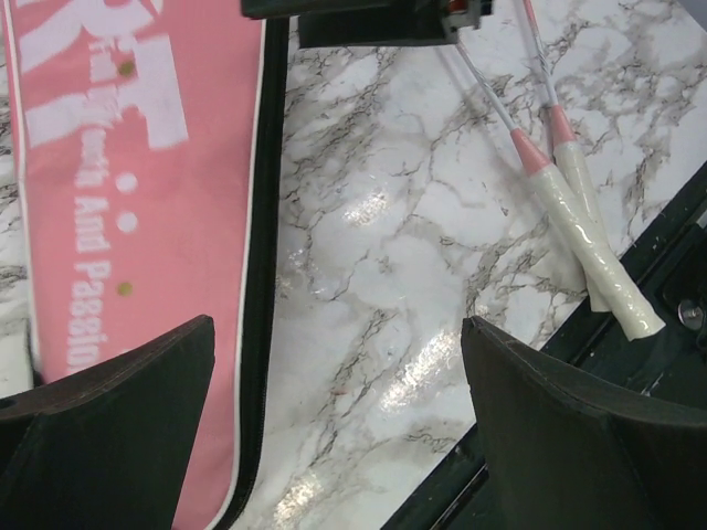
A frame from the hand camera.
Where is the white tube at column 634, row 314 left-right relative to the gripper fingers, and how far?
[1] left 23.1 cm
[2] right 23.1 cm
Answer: 2
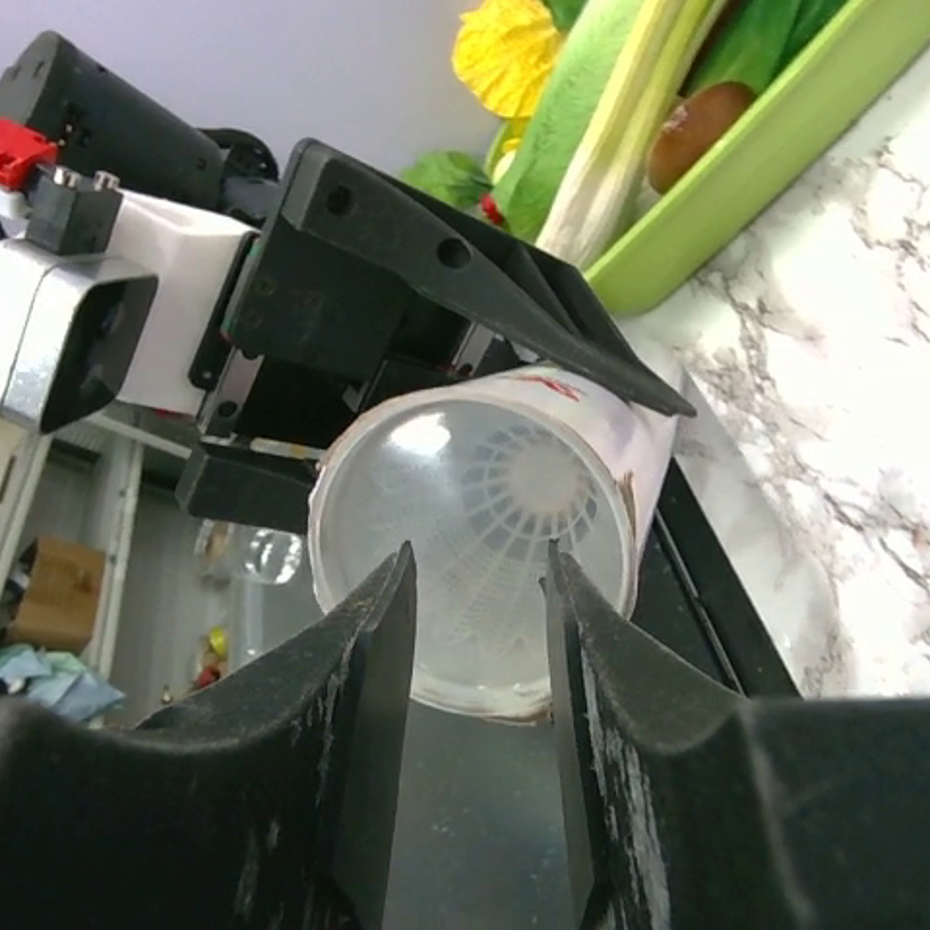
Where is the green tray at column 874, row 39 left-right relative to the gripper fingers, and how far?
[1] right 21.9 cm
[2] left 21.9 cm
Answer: 1
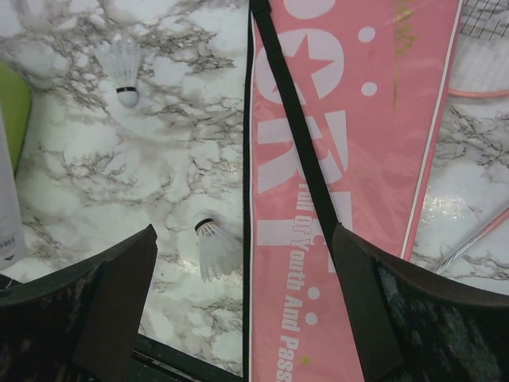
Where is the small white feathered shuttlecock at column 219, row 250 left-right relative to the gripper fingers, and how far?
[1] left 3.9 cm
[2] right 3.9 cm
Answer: 1
